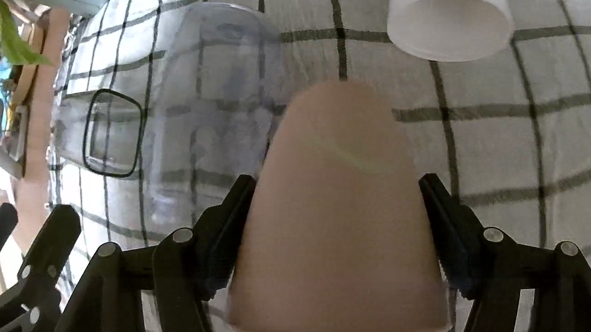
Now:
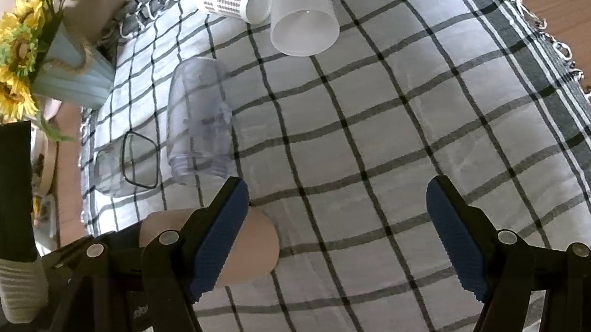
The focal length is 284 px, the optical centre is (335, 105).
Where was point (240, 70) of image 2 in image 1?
[300, 36]
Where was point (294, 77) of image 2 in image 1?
[393, 84]
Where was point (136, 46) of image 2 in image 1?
out of view
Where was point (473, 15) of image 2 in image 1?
out of view
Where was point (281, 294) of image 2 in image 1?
out of view
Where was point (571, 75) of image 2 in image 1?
out of view
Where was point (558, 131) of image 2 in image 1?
out of view
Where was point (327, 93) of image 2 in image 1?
[444, 142]
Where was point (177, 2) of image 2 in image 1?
out of view
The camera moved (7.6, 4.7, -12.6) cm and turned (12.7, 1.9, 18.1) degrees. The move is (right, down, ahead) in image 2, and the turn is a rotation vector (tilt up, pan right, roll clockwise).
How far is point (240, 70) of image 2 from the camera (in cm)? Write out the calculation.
In image 1: (300, 36)
Lens distortion: small
Without the rotation = (300, 36) rotated by (-12.7, -1.9, -18.1) degrees = (282, 114)
Parallax in y = 114 - 70 = 44 px
Pixels from centre = 114 - 105 = 9 px
Depth = (focal length × move down - pixels from centre × move ahead) / parallax = (284 × 4.7 - 9 × (-12.6)) / 44 = (1334.8 - (-113.4)) / 44 = 1448.2 / 44 = 32.9 cm
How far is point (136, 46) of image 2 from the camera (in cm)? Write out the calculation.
In image 1: out of view, so can't triangulate
Depth ≈ 42.1 cm
